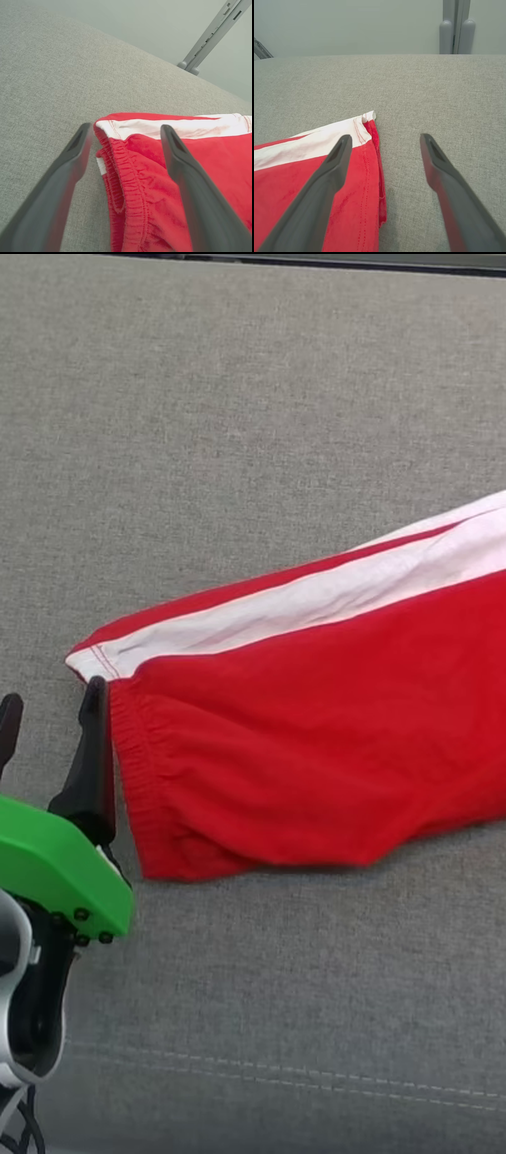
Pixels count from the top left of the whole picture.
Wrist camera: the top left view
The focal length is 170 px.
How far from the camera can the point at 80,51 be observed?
28.9 cm

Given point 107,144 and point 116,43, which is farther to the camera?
point 116,43

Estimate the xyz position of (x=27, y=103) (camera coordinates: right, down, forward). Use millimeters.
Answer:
(-117, -27, 196)

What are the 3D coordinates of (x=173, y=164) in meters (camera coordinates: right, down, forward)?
(0.023, 0.018, 0.084)

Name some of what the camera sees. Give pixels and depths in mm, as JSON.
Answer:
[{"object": "garment", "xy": [230, 165], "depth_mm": 241}]

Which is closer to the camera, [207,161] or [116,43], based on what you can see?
[207,161]

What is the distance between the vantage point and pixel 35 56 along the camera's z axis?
242mm

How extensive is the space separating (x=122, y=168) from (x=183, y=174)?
0.261 feet

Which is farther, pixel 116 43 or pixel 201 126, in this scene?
pixel 116 43

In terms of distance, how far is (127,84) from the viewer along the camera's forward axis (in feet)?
0.924

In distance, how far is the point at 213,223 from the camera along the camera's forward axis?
2.28 inches

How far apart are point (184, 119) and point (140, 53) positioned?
0.213 meters

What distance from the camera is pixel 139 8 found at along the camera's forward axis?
0.624 meters

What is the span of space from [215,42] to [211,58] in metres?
0.072

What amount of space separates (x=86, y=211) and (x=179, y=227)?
0.085 meters

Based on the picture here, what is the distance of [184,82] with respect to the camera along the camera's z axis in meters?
0.373

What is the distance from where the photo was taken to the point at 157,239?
0.138m

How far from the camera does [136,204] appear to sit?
0.135 m
